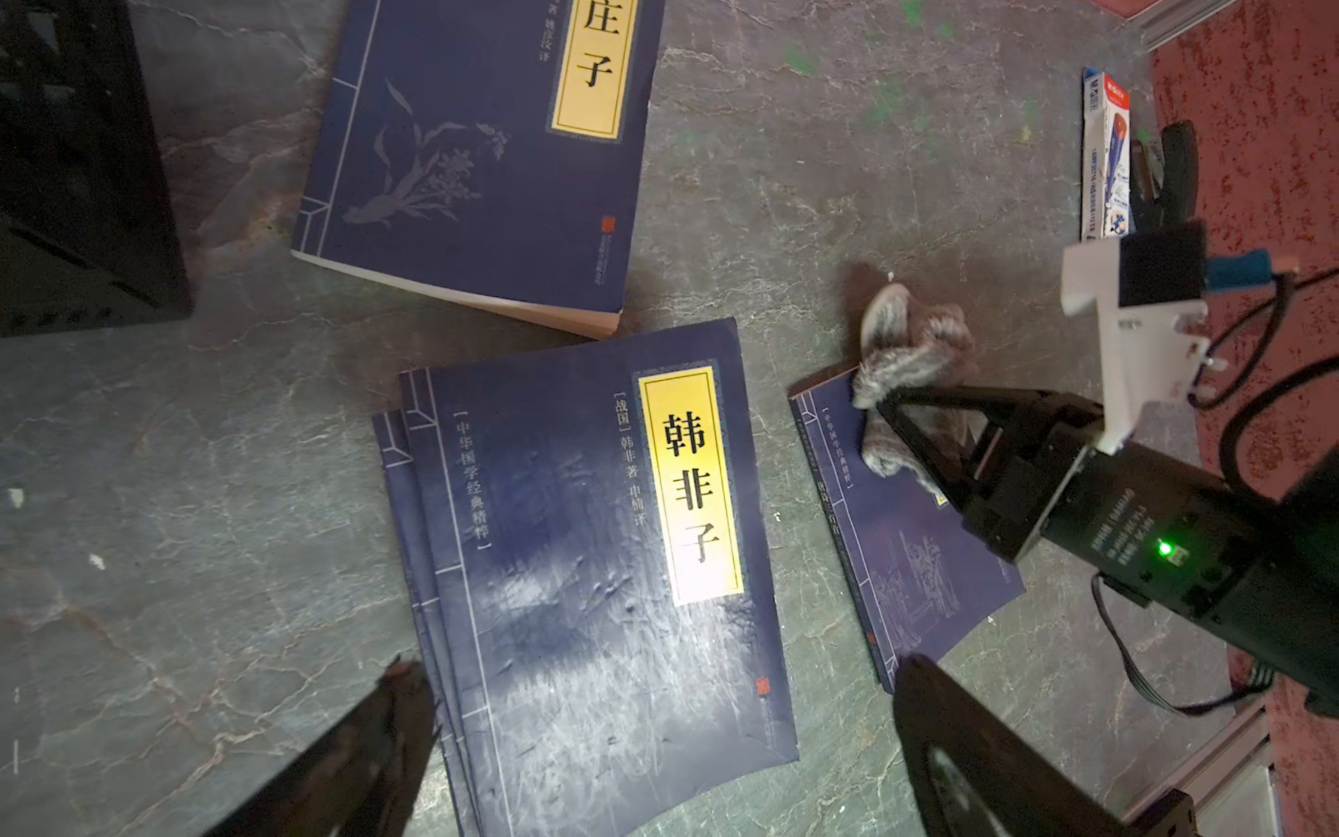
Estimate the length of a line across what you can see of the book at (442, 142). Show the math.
Real size ≈ 13.0 cm
Opposite edges: (322, 125), (639, 170)
Size in pixels = √((639 - 322)² + (170 - 125)²) = 320 px
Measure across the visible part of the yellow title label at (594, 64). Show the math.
Real size ≈ 3.2 cm
Opposite edges: (562, 60), (629, 70)
Size in pixels = √((629 - 562)² + (70 - 60)²) = 68 px
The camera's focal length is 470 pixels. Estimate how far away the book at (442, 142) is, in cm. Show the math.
Distance from the camera = focal length × real size / size in pixels = 470 × 13.0 / 320 = 19.1 cm
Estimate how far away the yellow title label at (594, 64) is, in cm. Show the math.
Distance from the camera = focal length × real size / size in pixels = 470 × 3.2 / 68 = 22.1 cm
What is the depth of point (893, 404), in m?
0.280
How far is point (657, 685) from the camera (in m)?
0.180
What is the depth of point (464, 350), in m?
0.212
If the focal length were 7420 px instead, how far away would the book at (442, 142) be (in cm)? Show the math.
Distance from the camera = focal length × real size / size in pixels = 7420 × 13.0 / 320 = 301.4 cm
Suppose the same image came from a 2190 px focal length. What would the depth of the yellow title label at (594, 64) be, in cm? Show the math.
Distance from the camera = focal length × real size / size in pixels = 2190 × 3.2 / 68 = 103.1 cm
